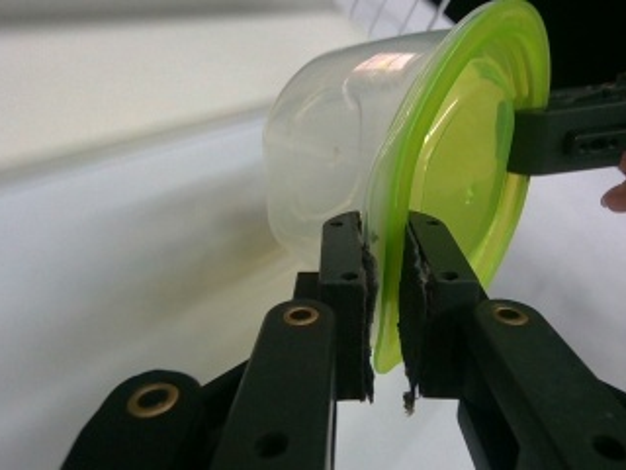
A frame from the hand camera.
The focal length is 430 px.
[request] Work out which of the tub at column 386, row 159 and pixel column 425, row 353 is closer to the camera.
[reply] pixel column 425, row 353
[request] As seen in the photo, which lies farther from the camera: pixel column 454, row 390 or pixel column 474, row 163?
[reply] pixel column 474, row 163
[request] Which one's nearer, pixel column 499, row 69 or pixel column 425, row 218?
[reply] pixel column 425, row 218
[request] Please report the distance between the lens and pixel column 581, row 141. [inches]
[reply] 6
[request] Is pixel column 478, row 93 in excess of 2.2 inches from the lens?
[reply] Yes.
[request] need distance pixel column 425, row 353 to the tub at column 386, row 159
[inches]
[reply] 2
